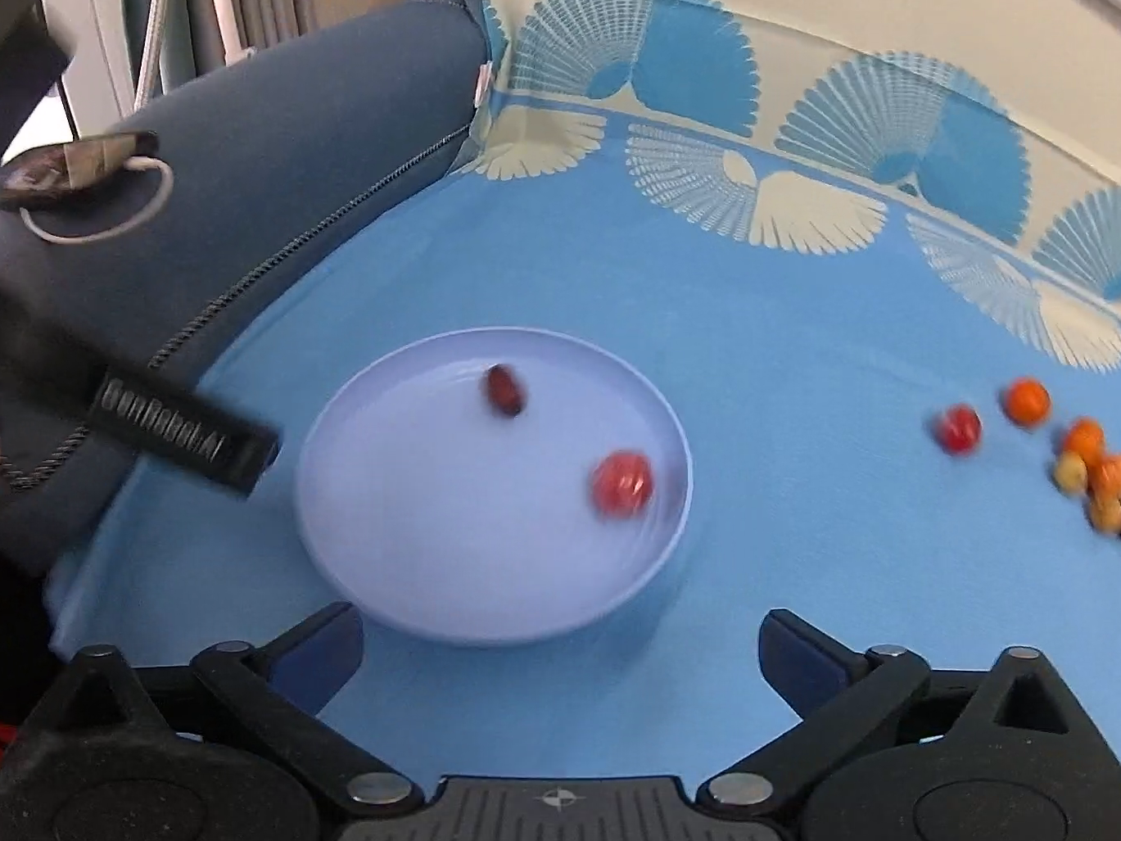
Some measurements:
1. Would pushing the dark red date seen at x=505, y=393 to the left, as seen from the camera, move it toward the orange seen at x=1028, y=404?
no
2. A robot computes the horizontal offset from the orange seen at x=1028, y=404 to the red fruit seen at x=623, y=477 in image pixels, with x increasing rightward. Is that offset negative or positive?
negative
